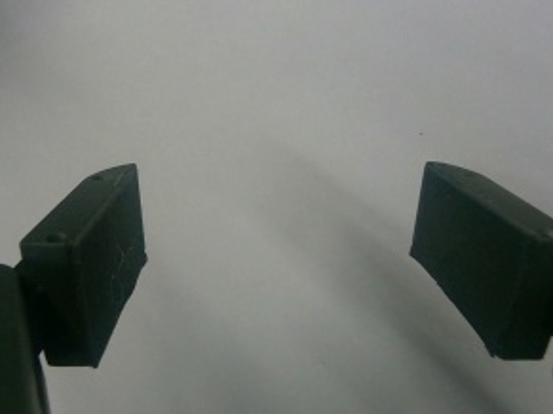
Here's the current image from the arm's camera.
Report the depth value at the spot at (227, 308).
0.149 m.
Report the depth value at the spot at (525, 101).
0.147 m.
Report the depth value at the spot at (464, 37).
0.164 m.
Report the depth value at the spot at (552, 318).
0.075 m.
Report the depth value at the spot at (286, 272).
0.148 m.
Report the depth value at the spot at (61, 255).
0.066 m.
